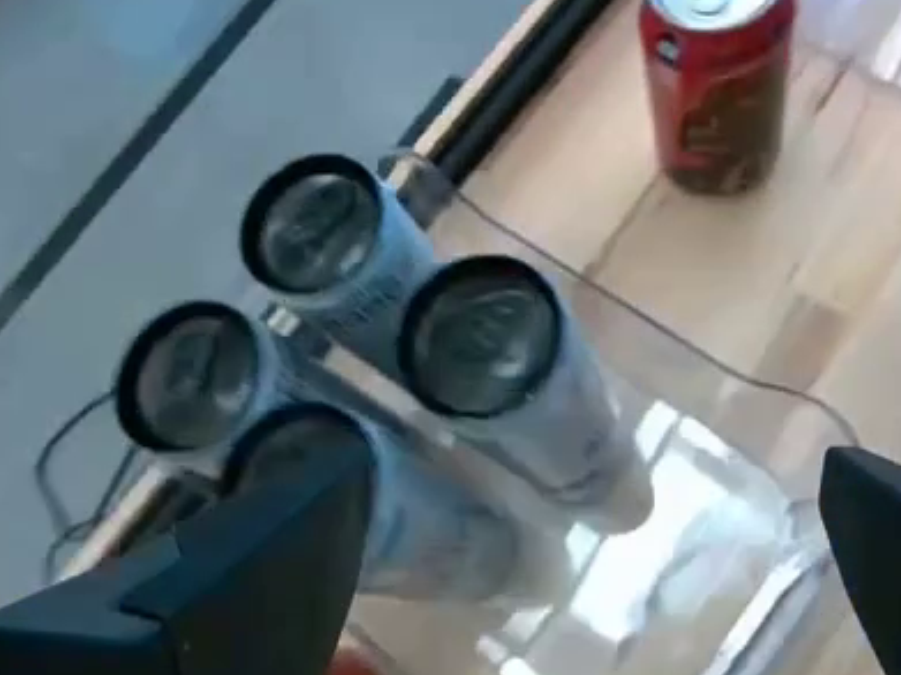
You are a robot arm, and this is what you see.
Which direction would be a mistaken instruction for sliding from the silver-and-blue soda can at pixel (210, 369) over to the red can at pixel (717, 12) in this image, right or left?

left

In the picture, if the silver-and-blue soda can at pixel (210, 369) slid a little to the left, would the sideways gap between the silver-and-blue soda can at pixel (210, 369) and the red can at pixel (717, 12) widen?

yes

